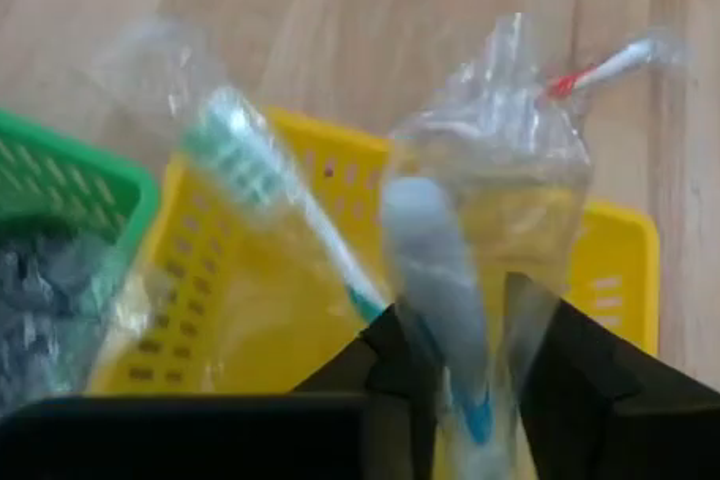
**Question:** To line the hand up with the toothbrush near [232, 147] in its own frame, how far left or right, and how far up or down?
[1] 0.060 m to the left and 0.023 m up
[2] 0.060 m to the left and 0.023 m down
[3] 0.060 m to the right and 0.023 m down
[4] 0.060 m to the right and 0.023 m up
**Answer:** 1

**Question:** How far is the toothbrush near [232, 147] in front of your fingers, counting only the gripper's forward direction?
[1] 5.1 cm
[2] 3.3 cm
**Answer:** 2

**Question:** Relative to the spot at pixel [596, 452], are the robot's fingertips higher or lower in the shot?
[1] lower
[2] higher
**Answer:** 2

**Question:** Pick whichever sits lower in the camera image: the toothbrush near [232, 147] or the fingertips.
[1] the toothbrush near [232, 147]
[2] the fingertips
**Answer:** 2

